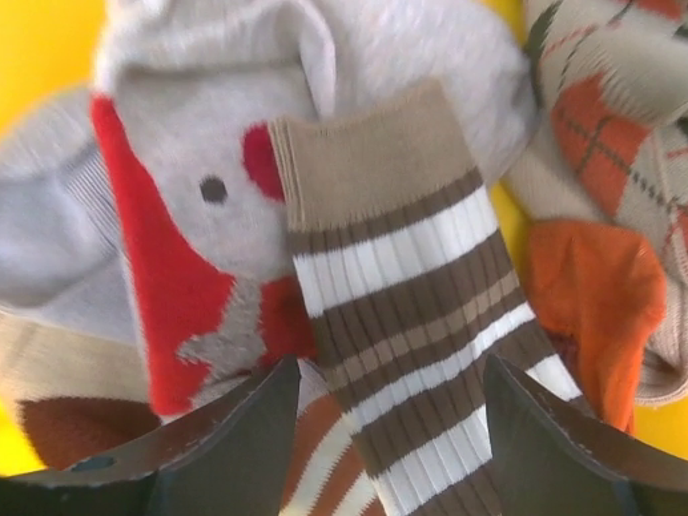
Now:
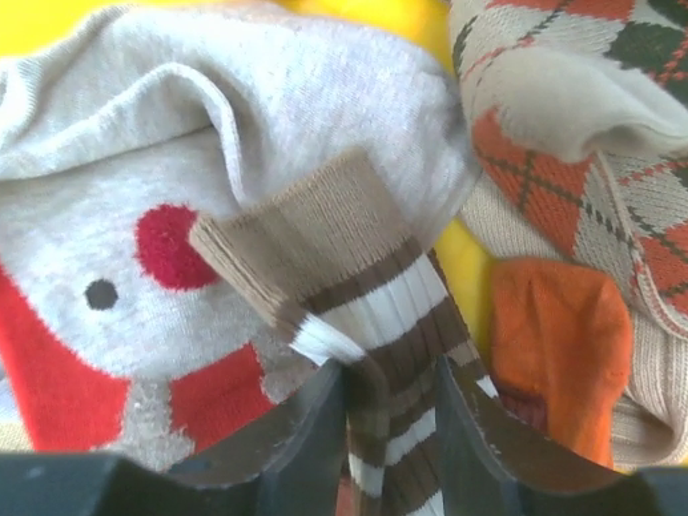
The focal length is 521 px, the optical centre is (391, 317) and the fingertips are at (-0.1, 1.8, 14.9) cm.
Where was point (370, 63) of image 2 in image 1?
[461, 23]
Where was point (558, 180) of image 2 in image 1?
[616, 148]
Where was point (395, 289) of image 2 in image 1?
[458, 213]
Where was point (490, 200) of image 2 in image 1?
[540, 165]
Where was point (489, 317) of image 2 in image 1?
[525, 270]
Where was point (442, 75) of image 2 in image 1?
[517, 46]
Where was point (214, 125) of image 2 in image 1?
[303, 61]
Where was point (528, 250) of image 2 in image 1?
[569, 213]
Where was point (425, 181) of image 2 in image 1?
[495, 136]
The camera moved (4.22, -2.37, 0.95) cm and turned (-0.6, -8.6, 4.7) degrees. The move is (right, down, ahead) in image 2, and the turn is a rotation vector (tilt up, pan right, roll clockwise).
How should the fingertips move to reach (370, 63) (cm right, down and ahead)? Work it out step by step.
Match in image 1: (461, 23)
Lens distortion: small
Without the rotation = (461, 23) rotated by (0.6, 8.6, -4.7) degrees = (518, -1)
Shift in x = 518 - 370 = 148 px
Pixels from centre = 518 - 391 = 127 px
Depth = (focal length * move right - pixels from centre * move ahead) / shift = (521 * 4.22 - 127 * 0.95) / 148 = (2198.62 - 120.65) / 148 = 2077.97 / 148 = 14.0 cm
Right of the camera = (x - centre x) * depth / focal length = (370 - 391) * 14.0 / 521 = -0.6 cm
Down from the camera = (y - centre y) * depth / focal length = (63 - 317) * 14.0 / 521 = -6.8 cm
Offset = (right, down, depth) - fingertips = (-0.6, -6.8, 14.0) - (-0.1, 1.8, 14.9) = (-0.5, -8.6, -0.9) cm
Between the fingers? no
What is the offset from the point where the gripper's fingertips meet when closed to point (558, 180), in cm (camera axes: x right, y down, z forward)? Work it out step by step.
Match in image 1: (616, 148)
Lens distortion: small
Without the rotation = (616, 148) rotated by (0.6, 8.6, -4.7) degrees = (700, 105)
Shift in x = 700 - 558 = 142 px
Pixels from centre = 700 - 391 = 309 px
Depth = (focal length * move right - pixels from centre * move ahead) / shift = (521 * 4.22 - 309 * 0.95) / 142 = (2198.62 - 293.55) / 142 = 1905.07 / 142 = 13.4 cm
Right of the camera = (x - centre x) * depth / focal length = (558 - 391) * 13.4 / 521 = 4.3 cm
Down from the camera = (y - centre y) * depth / focal length = (180 - 317) * 13.4 / 521 = -3.5 cm
Offset = (right, down, depth) - fingertips = (4.3, -3.5, 13.4) - (-0.1, 1.8, 14.9) = (4.4, -5.3, -1.5) cm
Between the fingers? no
